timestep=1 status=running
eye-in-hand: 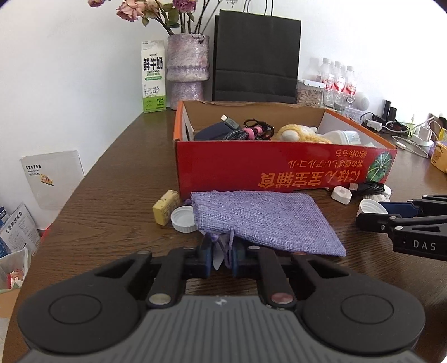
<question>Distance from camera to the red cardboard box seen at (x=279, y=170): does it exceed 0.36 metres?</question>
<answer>nope</answer>
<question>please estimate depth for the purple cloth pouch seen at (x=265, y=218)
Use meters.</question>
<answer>0.179</answer>
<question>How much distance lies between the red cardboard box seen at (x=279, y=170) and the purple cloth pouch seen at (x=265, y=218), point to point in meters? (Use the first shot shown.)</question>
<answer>0.065</answer>
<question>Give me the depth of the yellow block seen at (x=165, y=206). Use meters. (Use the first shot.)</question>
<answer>0.189</answer>
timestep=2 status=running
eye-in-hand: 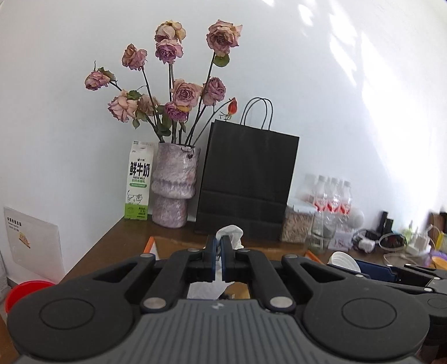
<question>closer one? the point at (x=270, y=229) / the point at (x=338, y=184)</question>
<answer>point at (x=270, y=229)</answer>
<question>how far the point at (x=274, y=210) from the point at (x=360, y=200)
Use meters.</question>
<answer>0.438</answer>
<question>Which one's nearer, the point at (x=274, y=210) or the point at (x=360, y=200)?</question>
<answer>point at (x=274, y=210)</answer>
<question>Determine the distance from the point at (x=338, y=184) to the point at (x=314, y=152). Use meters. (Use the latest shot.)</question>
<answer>0.151</answer>
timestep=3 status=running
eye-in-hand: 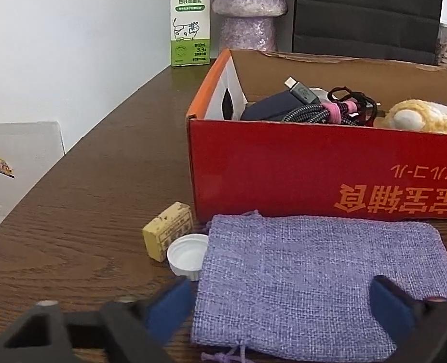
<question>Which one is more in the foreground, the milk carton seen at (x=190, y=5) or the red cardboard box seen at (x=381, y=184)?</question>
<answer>red cardboard box</answer>
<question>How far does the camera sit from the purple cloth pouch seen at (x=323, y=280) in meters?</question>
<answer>0.169</answer>
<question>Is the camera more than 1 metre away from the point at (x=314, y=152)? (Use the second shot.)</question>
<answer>nope</answer>
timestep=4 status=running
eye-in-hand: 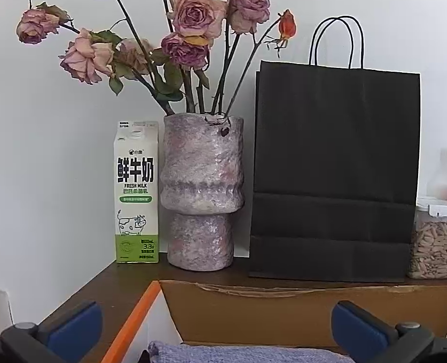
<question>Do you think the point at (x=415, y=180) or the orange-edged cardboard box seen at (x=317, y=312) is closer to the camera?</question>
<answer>orange-edged cardboard box seen at (x=317, y=312)</answer>
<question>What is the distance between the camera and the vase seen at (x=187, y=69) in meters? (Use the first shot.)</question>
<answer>0.515</answer>
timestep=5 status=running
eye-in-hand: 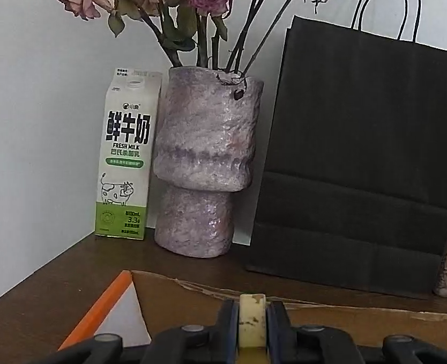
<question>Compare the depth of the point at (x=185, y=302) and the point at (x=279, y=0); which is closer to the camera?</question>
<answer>point at (x=185, y=302)</answer>
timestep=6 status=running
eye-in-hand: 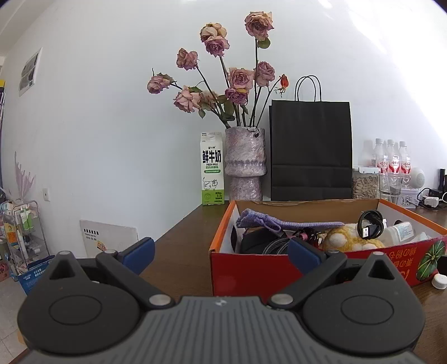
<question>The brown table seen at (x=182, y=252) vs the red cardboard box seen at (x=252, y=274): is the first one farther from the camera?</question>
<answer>yep</answer>
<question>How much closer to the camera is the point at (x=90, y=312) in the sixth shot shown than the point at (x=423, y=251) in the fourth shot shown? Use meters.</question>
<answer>0.460</answer>
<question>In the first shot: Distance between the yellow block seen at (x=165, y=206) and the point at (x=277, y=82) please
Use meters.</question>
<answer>0.546</answer>
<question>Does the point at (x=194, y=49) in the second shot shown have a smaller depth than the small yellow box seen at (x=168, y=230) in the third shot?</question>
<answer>nope</answer>
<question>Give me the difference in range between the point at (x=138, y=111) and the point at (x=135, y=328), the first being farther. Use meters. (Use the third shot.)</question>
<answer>0.346</answer>
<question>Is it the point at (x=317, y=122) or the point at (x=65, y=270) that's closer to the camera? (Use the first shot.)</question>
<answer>point at (x=65, y=270)</answer>
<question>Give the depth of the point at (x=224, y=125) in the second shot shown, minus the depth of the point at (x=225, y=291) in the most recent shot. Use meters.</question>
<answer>0.394</answer>
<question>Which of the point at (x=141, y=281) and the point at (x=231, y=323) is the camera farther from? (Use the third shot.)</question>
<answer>point at (x=141, y=281)</answer>
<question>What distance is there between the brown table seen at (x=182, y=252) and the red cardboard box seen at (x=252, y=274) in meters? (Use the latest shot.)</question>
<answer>0.189</answer>
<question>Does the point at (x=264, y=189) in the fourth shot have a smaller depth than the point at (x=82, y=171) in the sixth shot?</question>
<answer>yep</answer>
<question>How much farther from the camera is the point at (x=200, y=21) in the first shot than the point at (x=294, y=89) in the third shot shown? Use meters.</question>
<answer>0.170</answer>
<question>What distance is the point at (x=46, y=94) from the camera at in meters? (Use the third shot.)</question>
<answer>0.818</answer>
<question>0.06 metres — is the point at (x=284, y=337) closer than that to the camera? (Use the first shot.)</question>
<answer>yep</answer>
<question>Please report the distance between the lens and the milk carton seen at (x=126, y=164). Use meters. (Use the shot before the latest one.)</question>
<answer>0.528</answer>
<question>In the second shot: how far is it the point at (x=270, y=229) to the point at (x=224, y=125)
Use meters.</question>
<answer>0.327</answer>
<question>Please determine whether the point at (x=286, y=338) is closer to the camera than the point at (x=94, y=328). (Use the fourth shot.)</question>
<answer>nope</answer>
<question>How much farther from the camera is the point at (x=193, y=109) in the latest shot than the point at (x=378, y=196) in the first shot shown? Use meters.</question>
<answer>0.307</answer>
